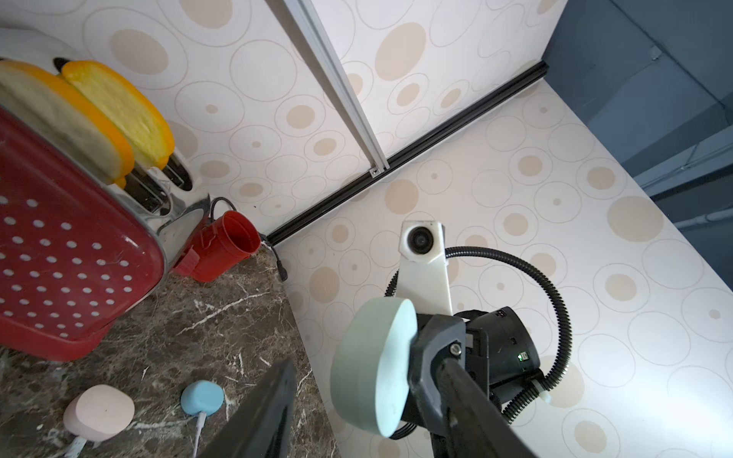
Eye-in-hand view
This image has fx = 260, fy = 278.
Which object, the spot at (265, 305) or the spot at (423, 346), has more distance to the camera? Answer: The spot at (265, 305)
Tell which is farther away: the spot at (62, 439) or the spot at (315, 375). Answer: The spot at (315, 375)
What is the direct line distance between the spot at (315, 375) and the spot at (423, 346)? Answer: 755 mm
